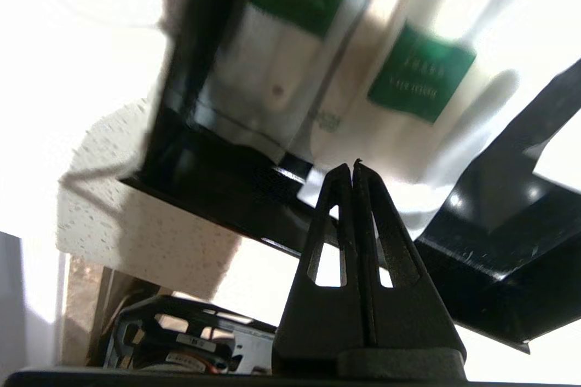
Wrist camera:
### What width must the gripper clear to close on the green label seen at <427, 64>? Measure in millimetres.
28 mm.

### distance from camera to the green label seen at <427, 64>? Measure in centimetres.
12.5 cm.

